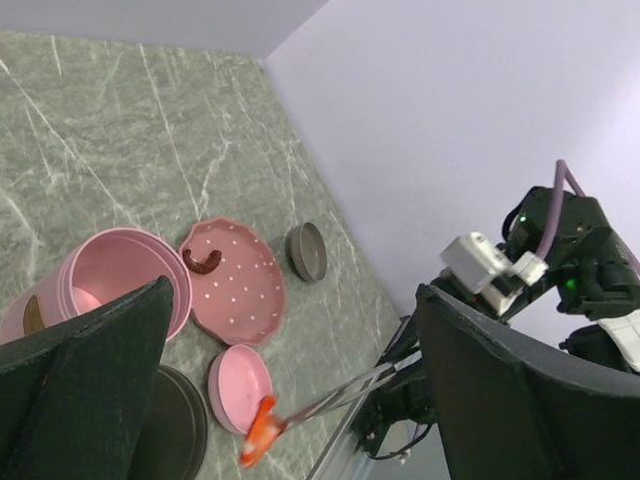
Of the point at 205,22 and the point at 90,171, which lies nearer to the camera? The point at 90,171.
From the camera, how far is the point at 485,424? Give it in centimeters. Roughly 9.0 cm.
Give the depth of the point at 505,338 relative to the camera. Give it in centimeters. Roughly 9.5 cm.
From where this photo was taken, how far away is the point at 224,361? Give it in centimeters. Roughly 55.0 cm.
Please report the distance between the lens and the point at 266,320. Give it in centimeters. Roughly 64.7 cm.
